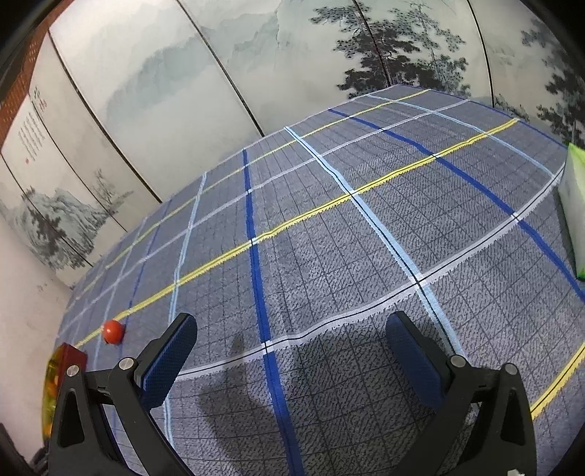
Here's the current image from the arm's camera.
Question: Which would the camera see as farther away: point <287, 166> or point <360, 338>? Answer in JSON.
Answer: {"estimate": "point <287, 166>"}

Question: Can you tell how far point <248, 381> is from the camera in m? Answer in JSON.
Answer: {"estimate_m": 0.123}

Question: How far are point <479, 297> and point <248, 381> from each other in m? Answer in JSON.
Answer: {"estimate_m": 0.147}

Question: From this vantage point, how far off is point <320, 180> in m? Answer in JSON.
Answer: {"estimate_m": 0.232}

